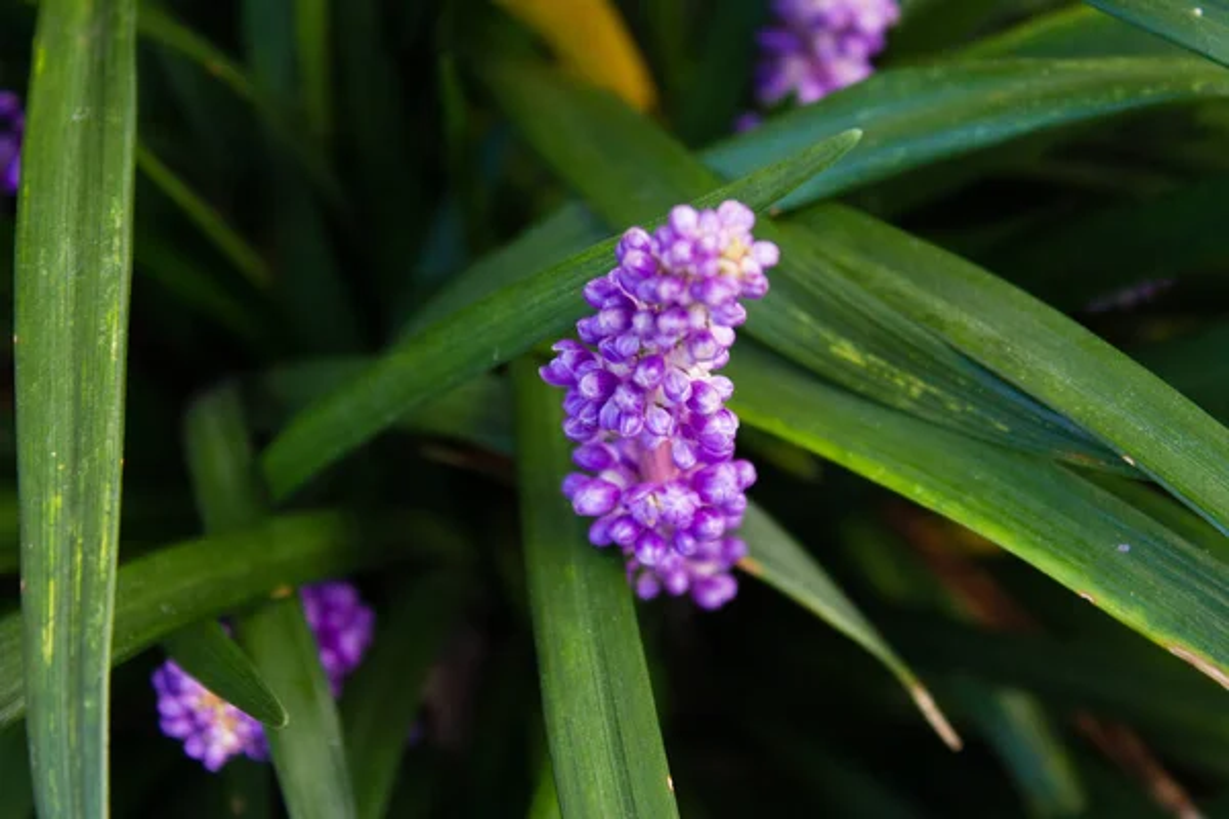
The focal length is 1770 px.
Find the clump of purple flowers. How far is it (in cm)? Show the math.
Location: (664, 402)
Endpoints: (648, 598), (681, 205)
Size in pixels = sqrt((681 - 648)^2 + (598 - 205)^2) = 394 px
True size: about 5.5 cm
Depth = focal length * true size / size in pixels = 1770 * 5.5 / 394 = 24.7 cm
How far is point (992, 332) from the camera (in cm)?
27.9
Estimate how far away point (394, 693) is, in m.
0.331
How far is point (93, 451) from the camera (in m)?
0.257
